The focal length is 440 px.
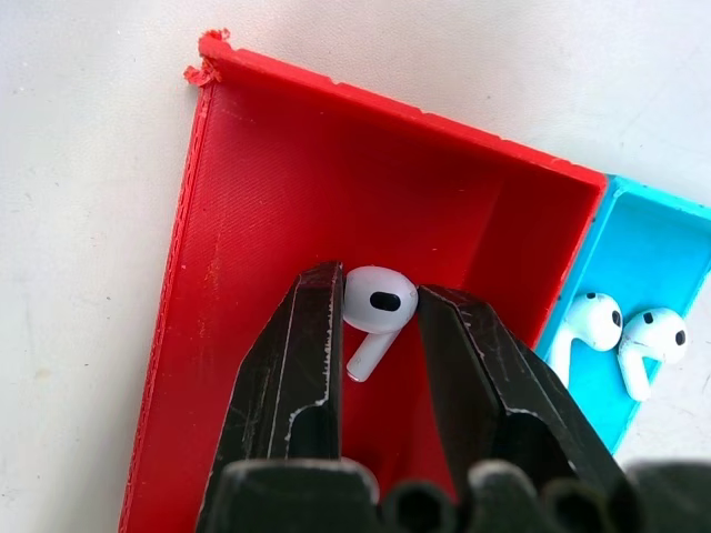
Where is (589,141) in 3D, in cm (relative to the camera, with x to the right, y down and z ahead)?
(6.2, -3.2, 11.3)

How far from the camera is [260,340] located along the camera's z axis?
0.071m

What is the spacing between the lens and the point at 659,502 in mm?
46

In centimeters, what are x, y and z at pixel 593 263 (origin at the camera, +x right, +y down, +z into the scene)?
(6.7, 0.0, 12.1)

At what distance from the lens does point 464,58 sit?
0.332 feet

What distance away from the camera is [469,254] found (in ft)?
0.371

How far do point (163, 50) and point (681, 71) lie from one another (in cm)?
12.7

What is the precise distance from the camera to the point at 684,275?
0.128 m

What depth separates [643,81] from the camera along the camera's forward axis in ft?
0.368

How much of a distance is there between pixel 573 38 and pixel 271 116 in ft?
0.247

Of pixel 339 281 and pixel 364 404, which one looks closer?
pixel 339 281

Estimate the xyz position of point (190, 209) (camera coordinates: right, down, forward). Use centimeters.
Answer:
(-3.6, -1.2, 9.7)

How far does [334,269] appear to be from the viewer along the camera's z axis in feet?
0.310

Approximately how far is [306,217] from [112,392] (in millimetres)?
66

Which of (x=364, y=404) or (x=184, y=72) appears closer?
(x=184, y=72)

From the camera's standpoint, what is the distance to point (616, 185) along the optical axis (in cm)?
11.1

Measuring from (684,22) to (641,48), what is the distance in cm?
1.3

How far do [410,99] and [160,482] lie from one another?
118 millimetres

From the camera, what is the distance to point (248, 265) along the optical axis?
104mm

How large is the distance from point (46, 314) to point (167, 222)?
0.036 metres
